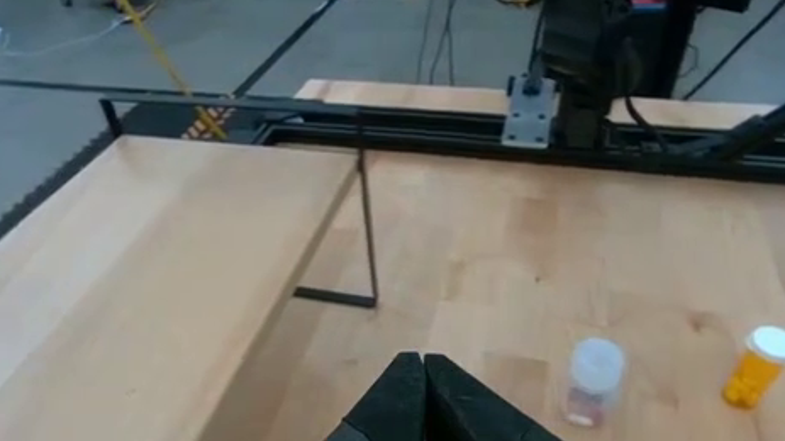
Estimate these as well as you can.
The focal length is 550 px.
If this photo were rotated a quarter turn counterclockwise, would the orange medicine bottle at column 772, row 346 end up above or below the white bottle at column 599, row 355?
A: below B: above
B

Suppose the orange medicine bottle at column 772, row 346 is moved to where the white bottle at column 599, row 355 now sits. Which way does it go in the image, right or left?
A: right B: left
B

